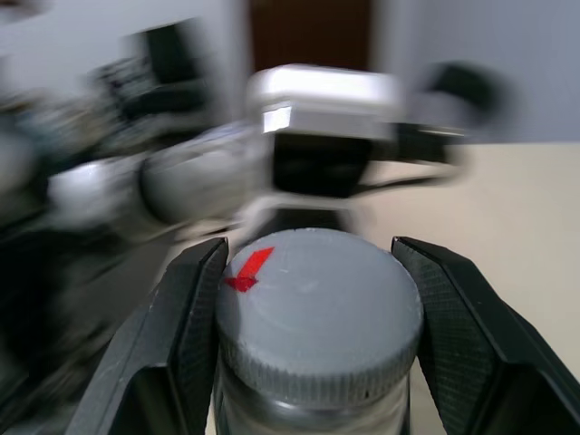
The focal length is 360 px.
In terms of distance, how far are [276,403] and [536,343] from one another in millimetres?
47

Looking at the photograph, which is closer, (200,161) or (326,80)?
(326,80)

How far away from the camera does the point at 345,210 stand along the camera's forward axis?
0.504 ft

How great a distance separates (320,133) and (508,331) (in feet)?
0.25

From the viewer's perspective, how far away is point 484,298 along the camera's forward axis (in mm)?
66

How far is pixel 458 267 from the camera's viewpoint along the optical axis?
0.07 meters

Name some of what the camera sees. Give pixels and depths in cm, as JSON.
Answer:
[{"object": "grey lid", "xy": [317, 291], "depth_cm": 7.8}]

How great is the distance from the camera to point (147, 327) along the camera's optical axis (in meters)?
0.06

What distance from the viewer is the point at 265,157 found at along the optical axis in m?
0.13

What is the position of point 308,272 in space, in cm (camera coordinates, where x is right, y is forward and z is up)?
(0.5, 8.3, -1.3)

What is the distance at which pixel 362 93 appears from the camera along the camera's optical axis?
4.63 inches

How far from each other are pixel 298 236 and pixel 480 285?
0.04 m

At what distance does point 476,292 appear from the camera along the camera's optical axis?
0.223ft

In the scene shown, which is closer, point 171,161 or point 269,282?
point 269,282

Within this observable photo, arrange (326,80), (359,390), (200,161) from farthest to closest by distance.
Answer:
(200,161) → (326,80) → (359,390)

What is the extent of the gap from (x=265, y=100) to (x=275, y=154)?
20mm

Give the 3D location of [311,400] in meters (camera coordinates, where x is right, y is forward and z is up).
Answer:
(0.005, 0.066, -0.034)

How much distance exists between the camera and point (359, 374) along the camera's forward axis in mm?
65
